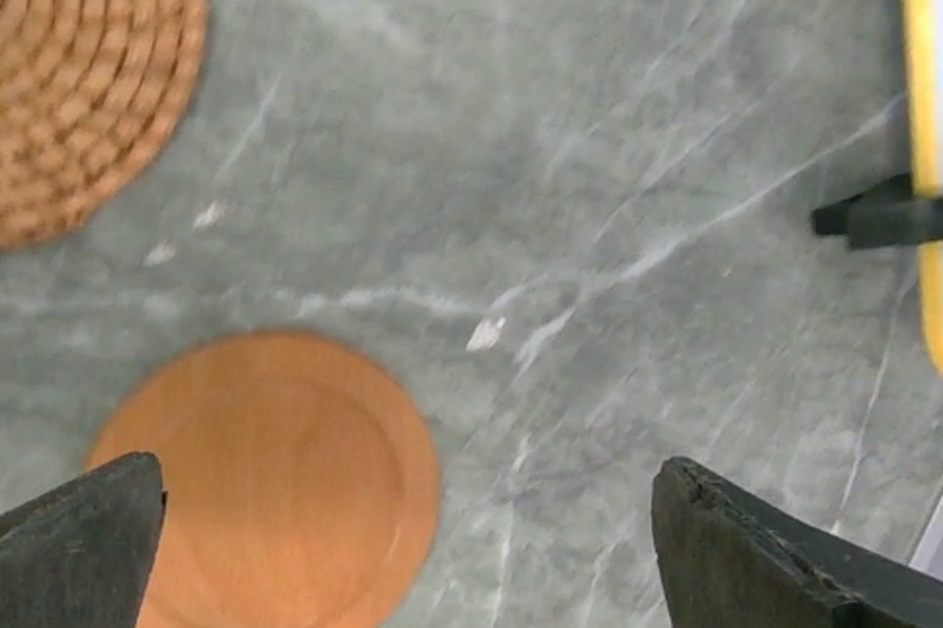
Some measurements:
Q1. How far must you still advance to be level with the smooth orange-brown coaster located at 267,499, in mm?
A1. 28

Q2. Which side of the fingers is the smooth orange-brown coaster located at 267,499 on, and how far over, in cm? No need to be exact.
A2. left 4

